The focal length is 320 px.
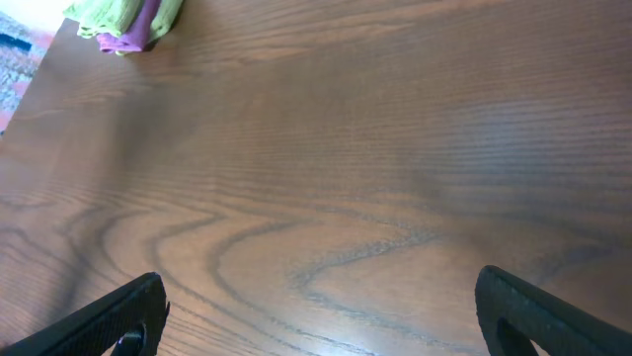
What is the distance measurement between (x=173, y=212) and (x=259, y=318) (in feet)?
0.531

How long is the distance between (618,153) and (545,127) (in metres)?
0.037

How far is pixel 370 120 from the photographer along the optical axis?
260 millimetres

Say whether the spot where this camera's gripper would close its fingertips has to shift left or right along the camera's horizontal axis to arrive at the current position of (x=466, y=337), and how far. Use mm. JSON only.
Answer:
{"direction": "right", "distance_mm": 86}

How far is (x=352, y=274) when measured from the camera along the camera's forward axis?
0.729 feet

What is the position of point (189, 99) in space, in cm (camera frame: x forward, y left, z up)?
(40.8, 15.8, 9.8)

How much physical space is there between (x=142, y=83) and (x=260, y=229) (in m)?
0.359

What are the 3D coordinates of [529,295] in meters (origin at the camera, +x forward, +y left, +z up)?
(0.074, -0.050, -0.028)

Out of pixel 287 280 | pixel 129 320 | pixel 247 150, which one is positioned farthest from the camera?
pixel 247 150

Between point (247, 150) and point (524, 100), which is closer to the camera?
point (524, 100)

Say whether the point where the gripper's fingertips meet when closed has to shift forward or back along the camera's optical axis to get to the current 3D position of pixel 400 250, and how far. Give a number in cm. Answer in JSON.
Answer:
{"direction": "forward", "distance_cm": 11.7}

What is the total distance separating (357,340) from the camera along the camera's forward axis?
0.672ft

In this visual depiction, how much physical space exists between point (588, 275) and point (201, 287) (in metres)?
0.274

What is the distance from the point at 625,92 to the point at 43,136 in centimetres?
83.3

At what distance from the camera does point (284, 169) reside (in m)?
0.287

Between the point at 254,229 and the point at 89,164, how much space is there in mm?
357

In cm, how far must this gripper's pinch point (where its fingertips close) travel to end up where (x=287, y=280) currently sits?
15.8

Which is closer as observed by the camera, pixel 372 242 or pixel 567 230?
pixel 567 230

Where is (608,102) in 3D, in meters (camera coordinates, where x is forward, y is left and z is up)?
(0.184, -0.171, 0.043)

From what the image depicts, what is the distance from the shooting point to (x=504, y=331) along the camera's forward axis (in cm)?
7.8

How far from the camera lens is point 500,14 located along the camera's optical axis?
0.776 ft

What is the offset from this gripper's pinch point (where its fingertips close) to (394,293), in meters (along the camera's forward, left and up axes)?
(0.109, -0.052, -0.040)

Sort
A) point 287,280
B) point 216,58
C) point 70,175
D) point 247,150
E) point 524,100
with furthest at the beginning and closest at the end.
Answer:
point 70,175
point 216,58
point 247,150
point 287,280
point 524,100

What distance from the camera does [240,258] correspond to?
0.904 feet

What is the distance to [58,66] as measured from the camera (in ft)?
2.440

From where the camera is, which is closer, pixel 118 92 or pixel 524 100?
pixel 524 100

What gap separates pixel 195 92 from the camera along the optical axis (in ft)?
1.335
